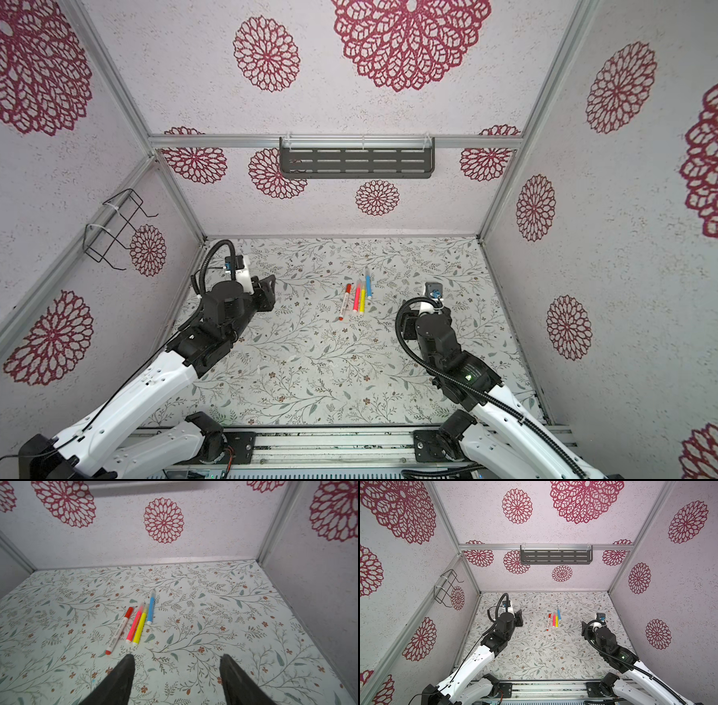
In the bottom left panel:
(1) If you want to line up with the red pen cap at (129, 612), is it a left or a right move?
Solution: I'd say left.
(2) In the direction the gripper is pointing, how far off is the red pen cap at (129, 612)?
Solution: 0.287 m from the fingertips.
